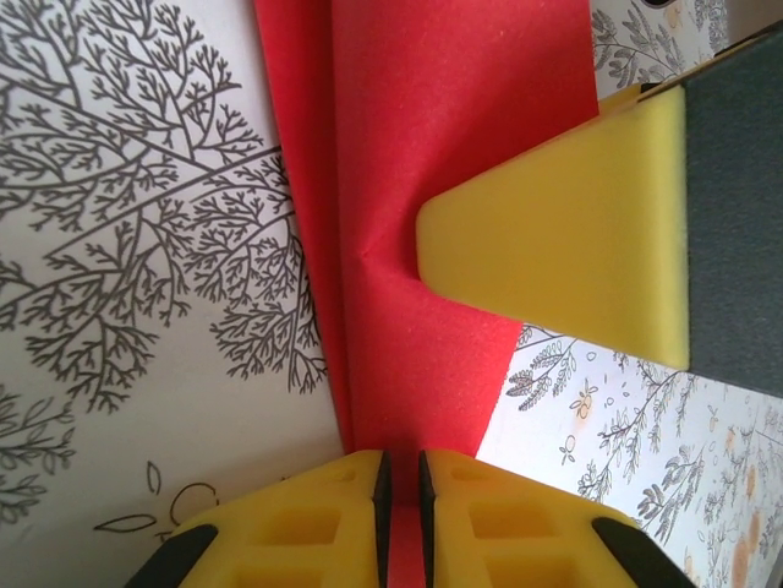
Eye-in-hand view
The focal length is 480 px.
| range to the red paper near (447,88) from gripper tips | 2.8in |
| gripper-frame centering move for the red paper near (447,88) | right 0.3in, then up 2.7in |
